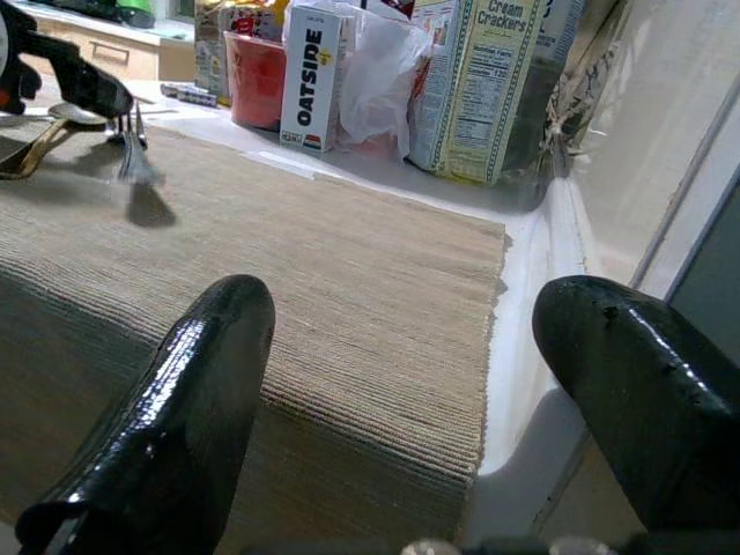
1. Is it the surface at 483,132 or the surface at 164,436 that's farther from the camera?
surface at 483,132
2. how far the surface at 409,528 from the surface at 340,260
(Unit: centimeters) Round it.
12
3. Please identify which of the surface at 340,260 and the surface at 409,528 is nearest the camera.
surface at 409,528
4. Camera distance of the surface at 725,376? (Unit: centimeters) Round it.
6
